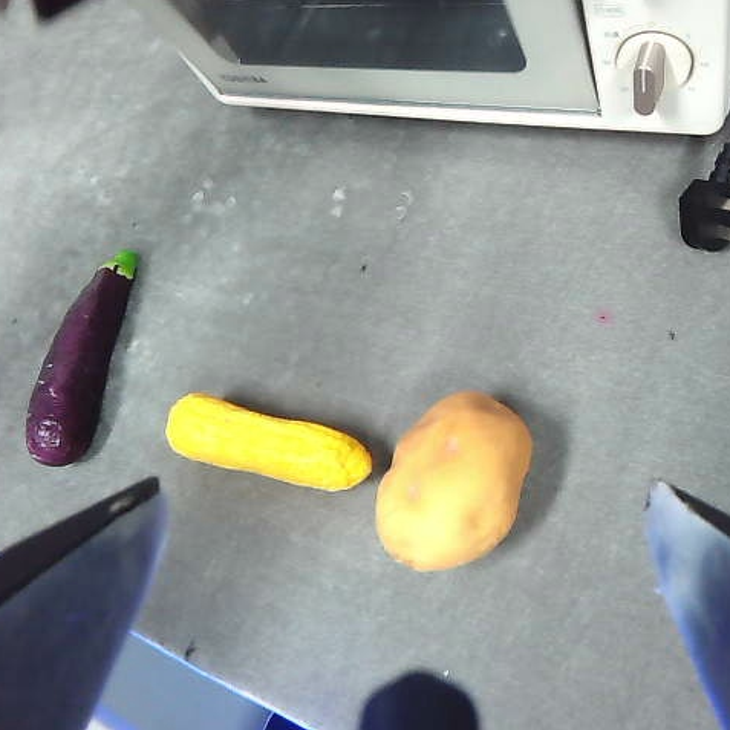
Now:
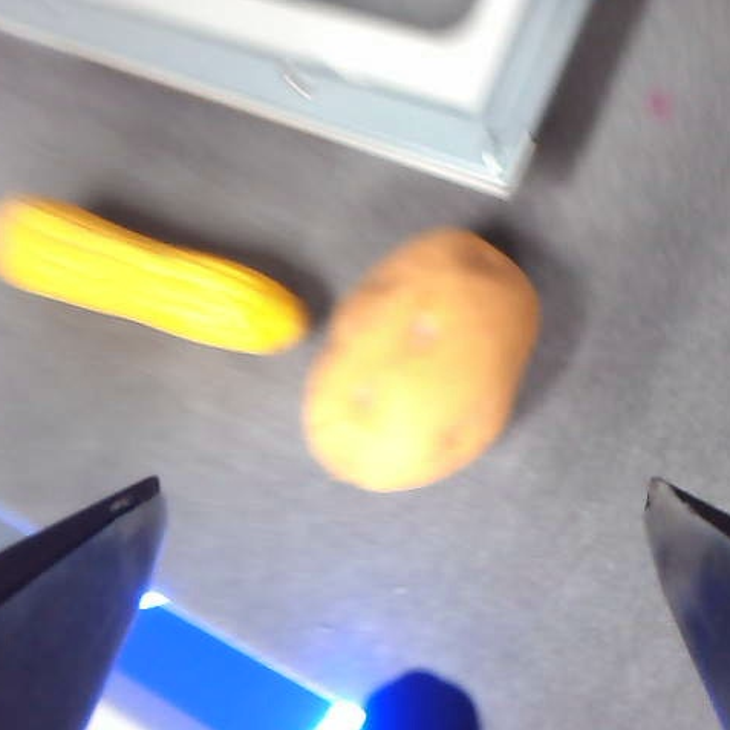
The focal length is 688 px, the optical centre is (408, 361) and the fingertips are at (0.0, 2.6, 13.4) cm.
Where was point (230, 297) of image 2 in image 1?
[324, 446]
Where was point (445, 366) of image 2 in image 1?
[466, 466]
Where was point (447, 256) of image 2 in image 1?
[465, 402]
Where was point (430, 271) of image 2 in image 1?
[454, 410]
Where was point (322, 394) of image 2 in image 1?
[386, 493]
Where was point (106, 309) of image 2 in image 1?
[236, 466]
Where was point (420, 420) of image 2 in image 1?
[451, 503]
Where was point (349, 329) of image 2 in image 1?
[404, 452]
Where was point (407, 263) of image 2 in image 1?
[439, 408]
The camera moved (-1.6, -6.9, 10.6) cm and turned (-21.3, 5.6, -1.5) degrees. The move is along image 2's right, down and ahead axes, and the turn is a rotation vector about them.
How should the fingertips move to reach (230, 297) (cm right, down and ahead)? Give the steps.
Same point in image 1: (324, 446)
Lens distortion: small
Without the rotation = (324, 446) rotated by (21.3, -5.6, 1.5) degrees = (252, 182)
Disparity in y = 182 - 297 = -115 px
Pixels from centre = 182 - 361 = -179 px
Depth = (focal length × move down - pixels from centre × move ahead) / disparity = (688 × (-6.9) - (-179) × 10.6) / (-115) = (-4747.2 - (-1897.4)) / (-115) = -2849.8 / (-115) = 24.8 cm
Right of the camera = (x - centre x) × depth / focal length = (230 - 408) × 24.8 / 688 = -6.4 cm
Down from the camera = (y - centre y) × depth / focal length = (297 - 361) × 24.8 / 688 = -2.3 cm
Offset = (right, down, depth) - fingertips = (-6.4, -2.3, 24.8) - (0.0, 2.6, 13.4) = (-6.4, -4.9, 11.4) cm
Would closing now pinch that exact spot? no
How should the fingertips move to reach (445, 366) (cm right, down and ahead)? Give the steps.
Same point in image 1: (466, 466)
Lens distortion: small
Without the rotation = (466, 466) rotated by (21.3, -5.6, 1.5) degrees = (399, 207)
Disparity in y = 207 - 366 = -159 px
Pixels from centre = 207 - 361 = -154 px
Depth = (focal length × move down - pixels from centre × move ahead) / disparity = (688 × (-6.9) - (-154) × 10.6) / (-159) = (-4747.2 - (-1632.4)) / (-159) = -3114.8 / (-159) = 19.6 cm
Right of the camera = (x - centre x) × depth / focal length = (445 - 408) × 19.6 / 688 = 1.1 cm
Down from the camera = (y - centre y) × depth / focal length = (366 - 361) × 19.6 / 688 = 0.1 cm
Offset = (right, down, depth) - fingertips = (1.1, 0.1, 19.6) - (0.0, 2.6, 13.4) = (1.1, -2.5, 6.2) cm
Would closing now pinch that exact spot? no
